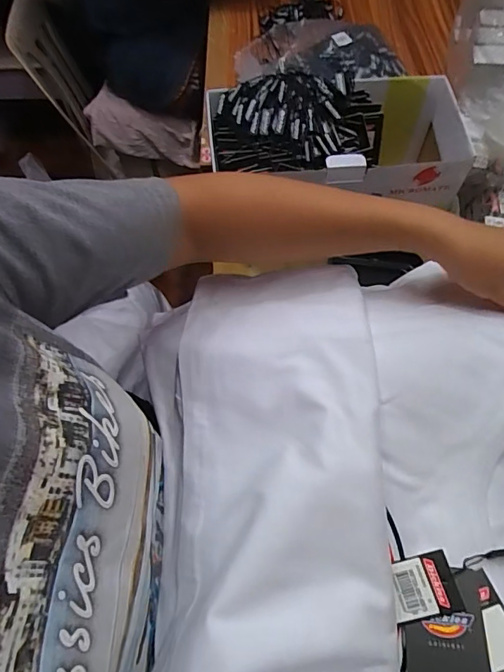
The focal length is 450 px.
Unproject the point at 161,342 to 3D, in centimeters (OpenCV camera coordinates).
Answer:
(-8.4, 0.6, 41.5)

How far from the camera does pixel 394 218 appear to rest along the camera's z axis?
32.5 centimetres

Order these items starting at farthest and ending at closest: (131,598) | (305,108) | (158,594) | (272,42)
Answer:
(272,42), (305,108), (158,594), (131,598)

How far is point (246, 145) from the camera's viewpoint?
1.578ft

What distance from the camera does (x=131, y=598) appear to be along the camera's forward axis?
0.830ft

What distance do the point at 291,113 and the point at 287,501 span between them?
1.264 ft

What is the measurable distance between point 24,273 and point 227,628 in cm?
23.6

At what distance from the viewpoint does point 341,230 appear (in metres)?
0.338

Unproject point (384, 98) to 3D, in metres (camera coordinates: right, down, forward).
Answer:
(0.154, -0.276, 0.519)

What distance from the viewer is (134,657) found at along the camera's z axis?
0.850ft

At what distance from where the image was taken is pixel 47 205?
0.834 feet

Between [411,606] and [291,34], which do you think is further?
[291,34]

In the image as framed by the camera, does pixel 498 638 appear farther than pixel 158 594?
No

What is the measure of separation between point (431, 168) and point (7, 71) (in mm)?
1631

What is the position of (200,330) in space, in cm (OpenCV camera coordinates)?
(-4.3, -0.5, 37.8)

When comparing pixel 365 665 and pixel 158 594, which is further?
pixel 158 594

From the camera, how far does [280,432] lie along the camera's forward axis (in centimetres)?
33.3

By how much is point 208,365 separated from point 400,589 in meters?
0.213

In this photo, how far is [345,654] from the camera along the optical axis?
0.267m

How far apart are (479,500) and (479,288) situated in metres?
0.157

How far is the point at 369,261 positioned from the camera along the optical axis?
549 mm

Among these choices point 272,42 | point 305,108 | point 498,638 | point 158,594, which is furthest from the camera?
point 272,42
